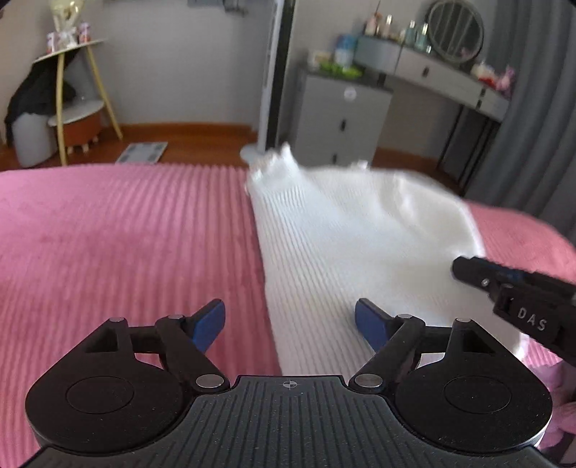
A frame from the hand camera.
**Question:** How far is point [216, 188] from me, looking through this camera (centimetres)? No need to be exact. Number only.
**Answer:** 31

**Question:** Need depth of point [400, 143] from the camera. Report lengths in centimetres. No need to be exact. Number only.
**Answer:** 159

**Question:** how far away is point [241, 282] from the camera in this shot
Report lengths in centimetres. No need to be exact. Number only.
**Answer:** 22

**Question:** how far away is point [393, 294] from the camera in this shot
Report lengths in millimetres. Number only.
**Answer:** 186

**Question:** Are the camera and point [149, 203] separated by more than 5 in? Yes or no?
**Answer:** Yes

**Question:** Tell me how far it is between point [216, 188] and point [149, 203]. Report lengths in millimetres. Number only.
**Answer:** 82

